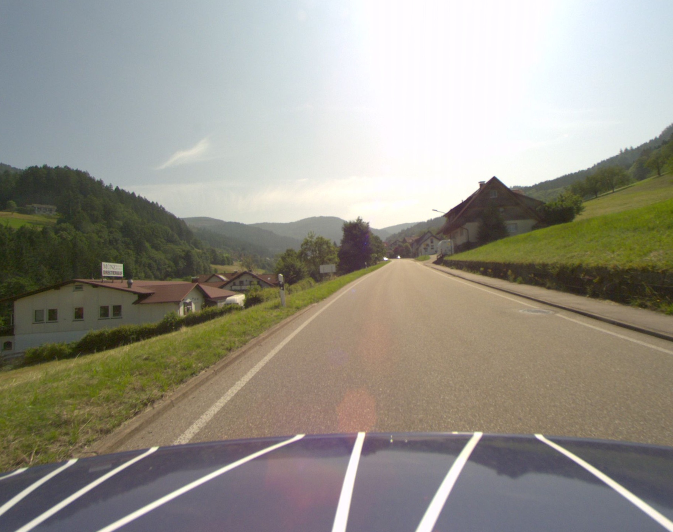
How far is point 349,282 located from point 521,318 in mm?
14436

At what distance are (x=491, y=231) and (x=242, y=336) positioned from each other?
48.1 metres

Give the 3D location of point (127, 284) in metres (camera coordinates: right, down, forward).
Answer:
(-24.72, 2.17, 43.66)

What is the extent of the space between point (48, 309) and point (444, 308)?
145 feet

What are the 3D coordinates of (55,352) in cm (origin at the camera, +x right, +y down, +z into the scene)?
(-2397, 740, 3194)

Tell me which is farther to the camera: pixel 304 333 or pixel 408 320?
pixel 408 320

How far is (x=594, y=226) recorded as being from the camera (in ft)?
45.2

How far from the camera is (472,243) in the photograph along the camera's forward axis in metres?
51.3

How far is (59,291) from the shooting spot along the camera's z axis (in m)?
39.2

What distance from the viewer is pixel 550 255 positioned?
13472 millimetres

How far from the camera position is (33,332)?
128 feet

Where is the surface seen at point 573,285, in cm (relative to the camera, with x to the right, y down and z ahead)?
(776, 63, 1062)

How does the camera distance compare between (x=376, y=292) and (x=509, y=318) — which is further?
(x=376, y=292)

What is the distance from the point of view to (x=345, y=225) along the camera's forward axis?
70733 millimetres

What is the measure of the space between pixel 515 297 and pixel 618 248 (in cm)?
338

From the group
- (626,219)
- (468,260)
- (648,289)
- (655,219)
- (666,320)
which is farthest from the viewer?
(468,260)

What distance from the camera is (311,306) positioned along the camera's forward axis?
481 inches

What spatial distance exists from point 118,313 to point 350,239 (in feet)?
128

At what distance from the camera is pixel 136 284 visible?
4459 cm

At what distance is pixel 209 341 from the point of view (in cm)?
670

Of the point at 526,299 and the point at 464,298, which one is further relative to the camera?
the point at 464,298

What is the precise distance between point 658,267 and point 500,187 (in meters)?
48.6

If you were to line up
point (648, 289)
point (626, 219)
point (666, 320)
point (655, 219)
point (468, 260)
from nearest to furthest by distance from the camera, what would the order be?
point (666, 320), point (648, 289), point (655, 219), point (626, 219), point (468, 260)
